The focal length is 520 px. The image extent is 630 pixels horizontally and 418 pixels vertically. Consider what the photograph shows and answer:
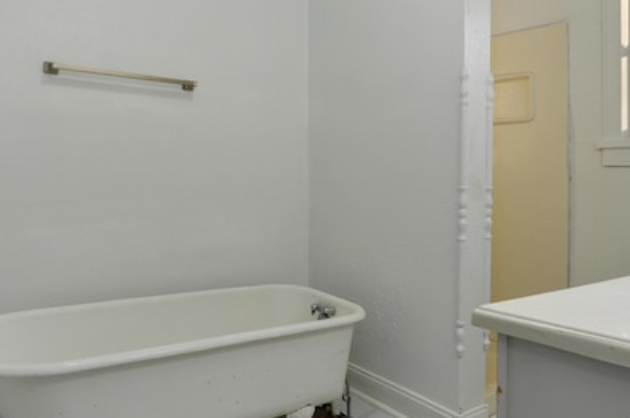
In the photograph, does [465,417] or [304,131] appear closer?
[465,417]

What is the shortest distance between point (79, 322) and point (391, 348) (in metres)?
1.32

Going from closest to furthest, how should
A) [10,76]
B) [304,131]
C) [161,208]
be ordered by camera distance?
[10,76], [161,208], [304,131]

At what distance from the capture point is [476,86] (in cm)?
208

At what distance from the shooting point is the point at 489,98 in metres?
2.11

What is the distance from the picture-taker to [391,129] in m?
2.34

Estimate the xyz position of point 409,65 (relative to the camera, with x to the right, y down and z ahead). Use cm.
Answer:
(40, -62, 224)

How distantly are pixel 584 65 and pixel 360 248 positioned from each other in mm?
1359

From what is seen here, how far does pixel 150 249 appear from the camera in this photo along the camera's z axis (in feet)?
7.39

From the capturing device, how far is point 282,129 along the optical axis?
269cm

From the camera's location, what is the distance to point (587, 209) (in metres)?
2.51

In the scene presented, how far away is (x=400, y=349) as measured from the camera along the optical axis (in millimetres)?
2325

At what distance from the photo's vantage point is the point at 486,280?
7.07 ft

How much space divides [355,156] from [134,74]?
1083 mm

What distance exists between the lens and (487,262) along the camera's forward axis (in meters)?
2.16

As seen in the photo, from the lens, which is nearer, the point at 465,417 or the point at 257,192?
the point at 465,417

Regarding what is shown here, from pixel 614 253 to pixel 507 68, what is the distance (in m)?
1.07

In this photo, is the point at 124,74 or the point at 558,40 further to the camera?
the point at 558,40

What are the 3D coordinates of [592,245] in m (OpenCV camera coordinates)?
(1.28, 0.16, 2.50)

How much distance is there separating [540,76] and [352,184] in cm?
110

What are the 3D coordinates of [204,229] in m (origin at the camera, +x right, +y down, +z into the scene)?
(-0.52, 0.09, 2.42)

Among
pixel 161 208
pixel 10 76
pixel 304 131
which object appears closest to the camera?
pixel 10 76

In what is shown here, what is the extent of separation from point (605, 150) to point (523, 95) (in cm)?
50
